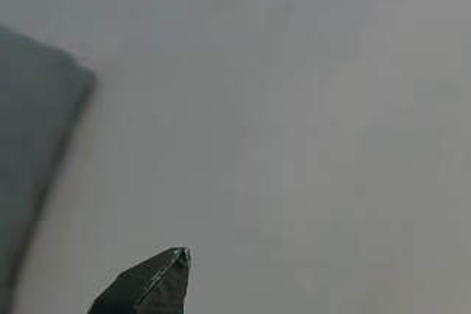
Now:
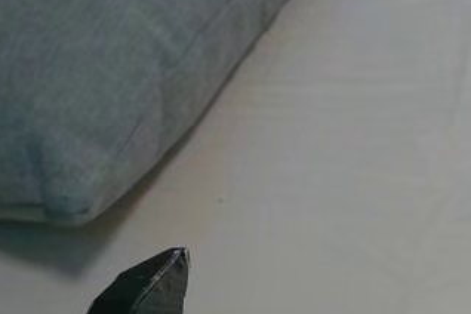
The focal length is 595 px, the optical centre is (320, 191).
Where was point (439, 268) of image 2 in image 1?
[280, 243]
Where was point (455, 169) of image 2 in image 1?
[273, 120]
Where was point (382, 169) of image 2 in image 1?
[196, 152]
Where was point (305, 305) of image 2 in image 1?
out of view
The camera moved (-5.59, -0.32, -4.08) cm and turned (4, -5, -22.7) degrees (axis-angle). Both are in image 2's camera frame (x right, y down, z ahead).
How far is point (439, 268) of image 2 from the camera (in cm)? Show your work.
In image 1: (280, 243)
Lens distortion: small
With the camera's turn undone = (280, 243) rotated by (-4, 5, 22.7) degrees = (305, 274)
Parallax in x = 305 - 439 = -134 px
Pixels from centre = 305 - 320 = -15 px
Depth = (focal length * move right - pixels from centre * move ahead) / parallax = (595 * (-5.59) - (-15) * (-4.08)) / (-134) = (-3326.05 - 61.2) / (-134) = -3387.25 / (-134) = 25.3 cm
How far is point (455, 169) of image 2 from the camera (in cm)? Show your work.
In image 1: (273, 120)
Lens distortion: small
With the camera's turn undone = (273, 120) rotated by (-4, 5, 22.7) degrees = (347, 158)
Parallax in x = 347 - 455 = -108 px
Pixels from centre = 347 - 320 = 27 px
Depth = (focal length * move right - pixels from centre * move ahead) / parallax = (595 * (-5.59) - 27 * (-4.08)) / (-108) = (-3326.05 - (-110.16)) / (-108) = -3215.89 / (-108) = 29.8 cm
